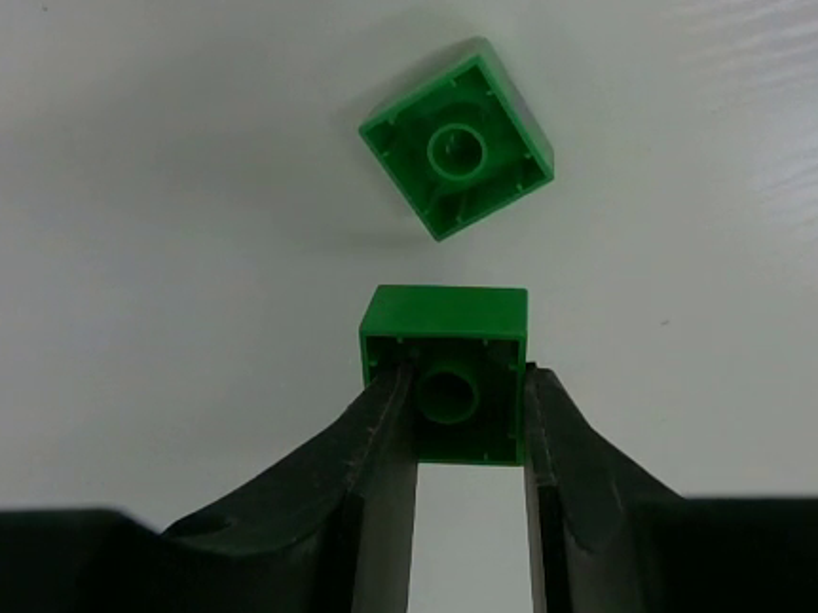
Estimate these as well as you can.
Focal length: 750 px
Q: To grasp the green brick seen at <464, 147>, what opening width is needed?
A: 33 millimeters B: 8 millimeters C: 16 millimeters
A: A: 33 millimeters
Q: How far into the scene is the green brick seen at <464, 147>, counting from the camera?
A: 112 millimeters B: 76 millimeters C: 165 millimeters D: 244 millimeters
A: C: 165 millimeters
